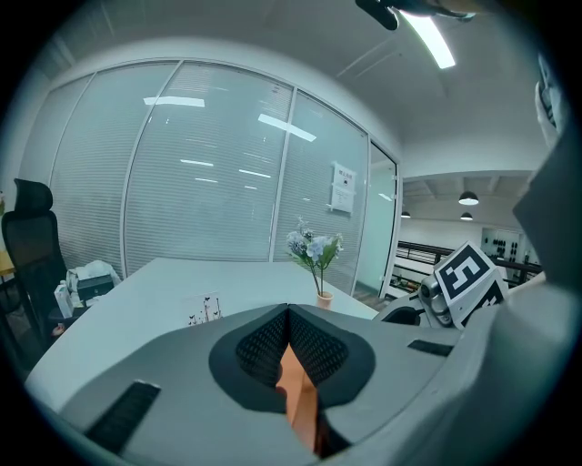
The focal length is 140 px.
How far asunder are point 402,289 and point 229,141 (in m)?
3.362

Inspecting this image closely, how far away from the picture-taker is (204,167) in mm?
776

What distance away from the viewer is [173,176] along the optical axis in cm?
69.2

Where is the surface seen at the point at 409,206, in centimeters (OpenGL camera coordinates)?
(494.1, 111.7, -465.6)

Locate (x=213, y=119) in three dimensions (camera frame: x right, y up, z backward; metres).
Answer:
(-0.564, 0.816, -0.741)

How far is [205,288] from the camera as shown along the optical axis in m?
0.493

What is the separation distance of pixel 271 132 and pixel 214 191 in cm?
64.1

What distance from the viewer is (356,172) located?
1.403m

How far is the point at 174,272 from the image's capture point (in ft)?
1.820

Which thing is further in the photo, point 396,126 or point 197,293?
point 396,126

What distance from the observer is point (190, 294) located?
0.428 meters

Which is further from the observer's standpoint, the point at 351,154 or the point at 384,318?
the point at 351,154

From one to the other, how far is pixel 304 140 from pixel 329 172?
1.239 feet

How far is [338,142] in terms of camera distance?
49.09 inches

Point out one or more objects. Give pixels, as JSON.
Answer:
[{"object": "orange strip", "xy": [297, 392]}]

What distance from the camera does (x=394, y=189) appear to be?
1.940m

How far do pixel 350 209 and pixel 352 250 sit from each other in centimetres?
46.9

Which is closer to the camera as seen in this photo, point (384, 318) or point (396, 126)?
point (384, 318)
